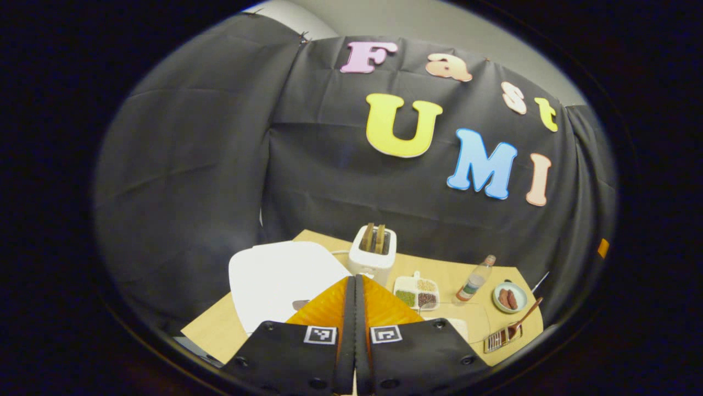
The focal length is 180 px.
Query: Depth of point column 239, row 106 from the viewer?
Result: 60.0 centimetres, roughly.
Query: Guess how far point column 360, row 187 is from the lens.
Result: Maybe 82.6 centimetres.
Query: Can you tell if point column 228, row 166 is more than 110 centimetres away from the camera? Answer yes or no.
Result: No.
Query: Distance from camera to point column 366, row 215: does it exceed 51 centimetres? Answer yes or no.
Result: Yes.
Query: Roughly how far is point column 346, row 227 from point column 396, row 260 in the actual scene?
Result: I'd say 32.6 centimetres.
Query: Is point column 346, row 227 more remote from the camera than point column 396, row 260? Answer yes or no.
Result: Yes.
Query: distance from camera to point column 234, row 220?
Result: About 76.7 centimetres from the camera.
